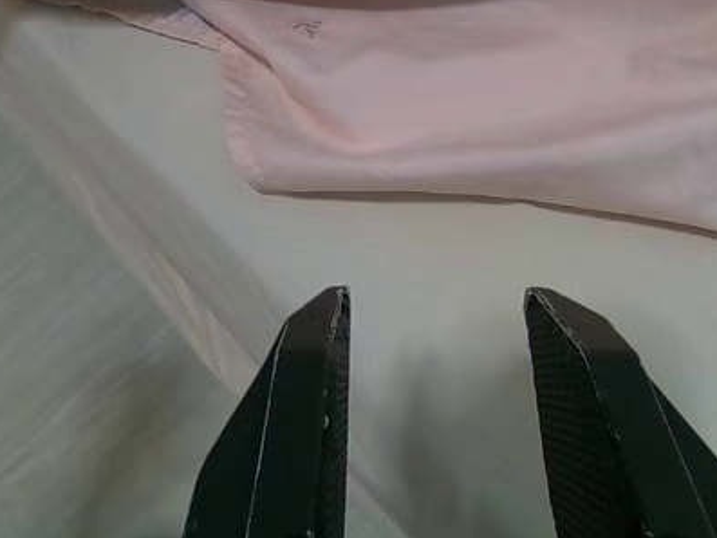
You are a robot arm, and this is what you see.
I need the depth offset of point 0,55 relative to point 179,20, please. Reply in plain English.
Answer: The distance from the camera to point 0,55 exceeds that to point 179,20 by 7.0 centimeters.
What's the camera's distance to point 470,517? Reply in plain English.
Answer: Measured from the camera, point 470,517 is 21.2 centimeters away.
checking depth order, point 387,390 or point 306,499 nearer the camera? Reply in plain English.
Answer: Looking at point 387,390 and point 306,499, what sits nearer the lens is point 306,499.
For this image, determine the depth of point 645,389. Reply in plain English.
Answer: The picture puts point 645,389 at a depth of 8.3 centimeters.
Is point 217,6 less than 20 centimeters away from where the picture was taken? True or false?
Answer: False.
